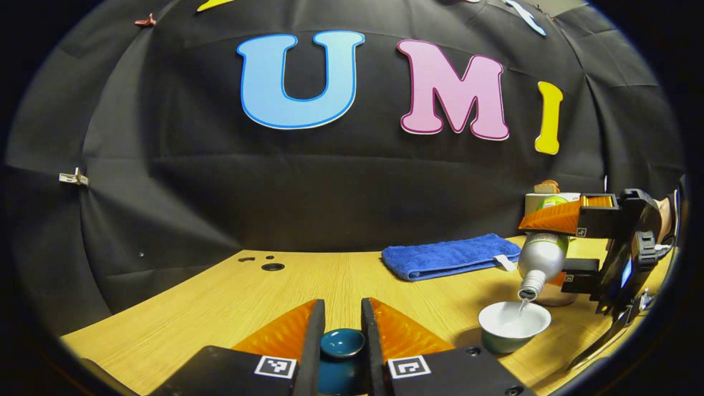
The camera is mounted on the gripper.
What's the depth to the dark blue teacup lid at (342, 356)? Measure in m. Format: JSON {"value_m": 0.09}
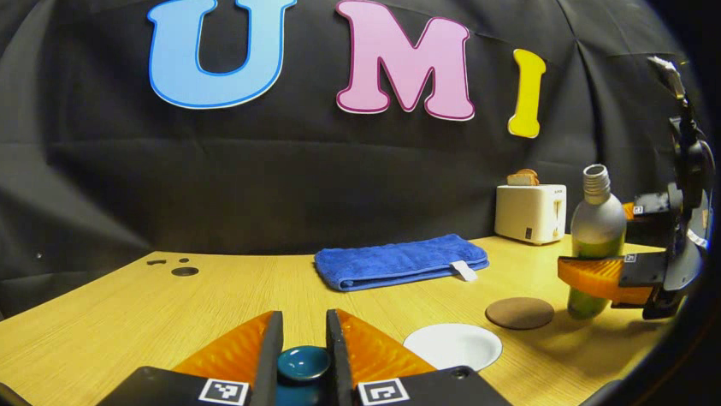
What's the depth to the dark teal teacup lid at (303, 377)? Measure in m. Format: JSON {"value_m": 0.09}
